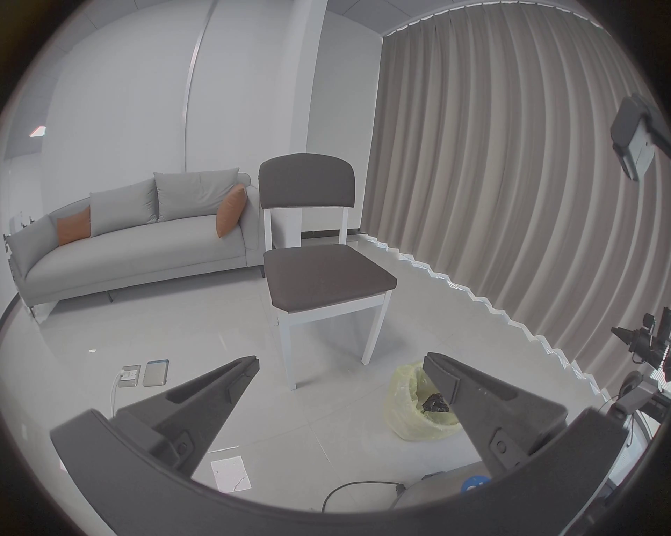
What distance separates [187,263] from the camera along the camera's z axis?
92.5 centimetres

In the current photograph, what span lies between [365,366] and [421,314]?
1.796 feet

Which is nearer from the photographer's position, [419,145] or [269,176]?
[269,176]

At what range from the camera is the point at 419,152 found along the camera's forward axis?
1531 millimetres

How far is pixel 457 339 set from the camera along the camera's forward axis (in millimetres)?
879

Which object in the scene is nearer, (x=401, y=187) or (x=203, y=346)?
(x=203, y=346)

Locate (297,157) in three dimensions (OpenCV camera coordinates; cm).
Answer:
(-14.9, -40.9, 60.0)

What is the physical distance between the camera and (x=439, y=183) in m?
1.41

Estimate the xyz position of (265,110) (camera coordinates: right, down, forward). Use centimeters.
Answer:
(-68.2, -149.3, 129.8)

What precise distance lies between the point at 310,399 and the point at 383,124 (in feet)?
8.71

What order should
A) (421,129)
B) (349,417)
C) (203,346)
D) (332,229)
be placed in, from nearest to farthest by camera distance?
(349,417)
(203,346)
(421,129)
(332,229)

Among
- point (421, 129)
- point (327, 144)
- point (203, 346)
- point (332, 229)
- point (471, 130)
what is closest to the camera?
point (203, 346)

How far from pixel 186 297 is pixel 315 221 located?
157.4 cm

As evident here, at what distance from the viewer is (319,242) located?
2.06 meters

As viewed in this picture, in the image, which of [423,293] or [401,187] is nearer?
[423,293]

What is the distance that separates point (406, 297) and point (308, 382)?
0.89 metres

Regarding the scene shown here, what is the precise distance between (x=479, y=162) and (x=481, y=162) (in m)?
0.02

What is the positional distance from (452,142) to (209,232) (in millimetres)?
2009

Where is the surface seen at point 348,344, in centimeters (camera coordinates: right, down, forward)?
(5.4, 37.2, 82.9)

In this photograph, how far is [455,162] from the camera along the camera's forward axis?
1.27 metres

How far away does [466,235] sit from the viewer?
4.203 ft

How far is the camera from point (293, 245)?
1.33 metres

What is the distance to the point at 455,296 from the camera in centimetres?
128.2
